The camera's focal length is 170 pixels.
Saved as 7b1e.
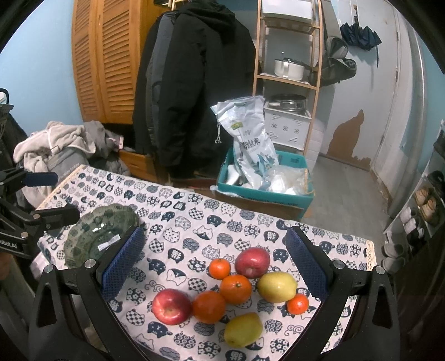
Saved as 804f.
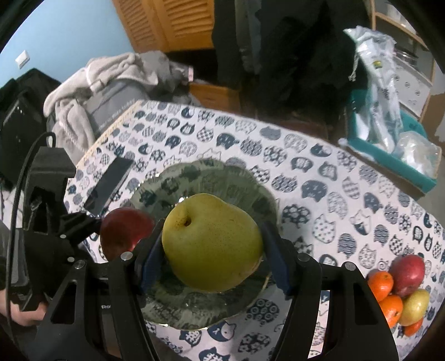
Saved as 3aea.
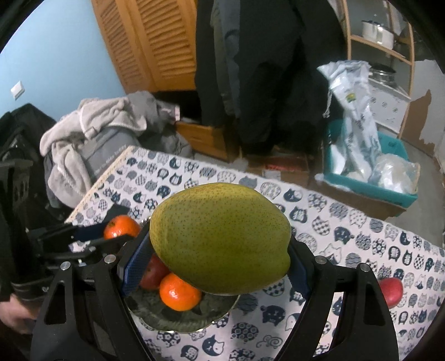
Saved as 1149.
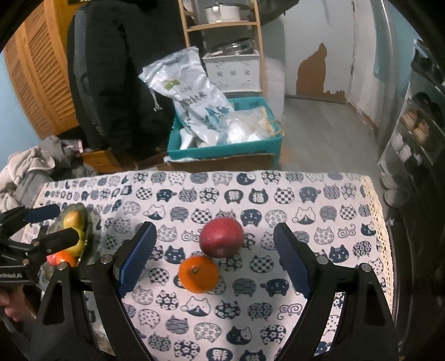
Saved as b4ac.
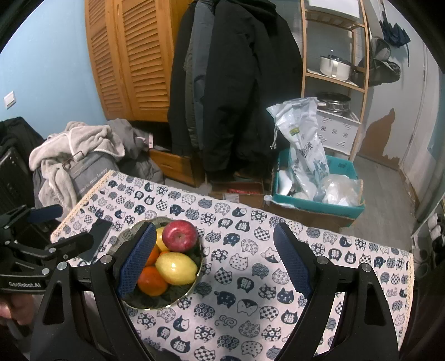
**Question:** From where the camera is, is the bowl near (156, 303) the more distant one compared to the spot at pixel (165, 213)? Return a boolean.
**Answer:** False

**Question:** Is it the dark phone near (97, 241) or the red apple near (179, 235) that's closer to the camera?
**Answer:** The red apple

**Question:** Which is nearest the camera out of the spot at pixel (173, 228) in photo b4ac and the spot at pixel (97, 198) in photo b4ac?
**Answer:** The spot at pixel (173, 228) in photo b4ac

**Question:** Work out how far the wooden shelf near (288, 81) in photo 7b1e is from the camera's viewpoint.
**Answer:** 61.4cm

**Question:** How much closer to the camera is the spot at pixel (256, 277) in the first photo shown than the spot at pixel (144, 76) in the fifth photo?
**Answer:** 37.5cm

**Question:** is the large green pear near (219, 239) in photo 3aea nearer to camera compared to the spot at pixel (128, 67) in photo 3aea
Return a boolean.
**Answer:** True

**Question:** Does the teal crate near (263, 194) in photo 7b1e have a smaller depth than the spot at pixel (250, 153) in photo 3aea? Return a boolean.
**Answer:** True

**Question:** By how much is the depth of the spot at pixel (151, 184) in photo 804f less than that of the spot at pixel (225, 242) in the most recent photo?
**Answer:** 5.2cm

